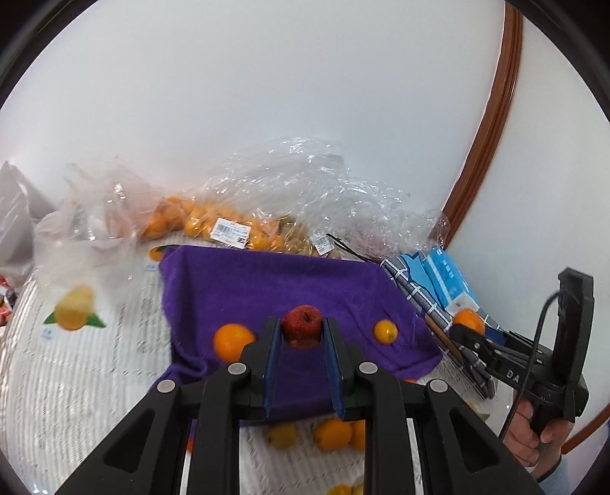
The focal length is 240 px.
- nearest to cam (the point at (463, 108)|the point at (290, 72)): point at (290, 72)
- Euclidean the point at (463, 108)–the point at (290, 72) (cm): 50.7
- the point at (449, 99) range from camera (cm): 40.8
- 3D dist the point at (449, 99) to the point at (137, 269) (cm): 76.5
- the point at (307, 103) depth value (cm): 35.7
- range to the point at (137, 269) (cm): 25.2
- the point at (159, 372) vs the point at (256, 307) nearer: point at (159, 372)
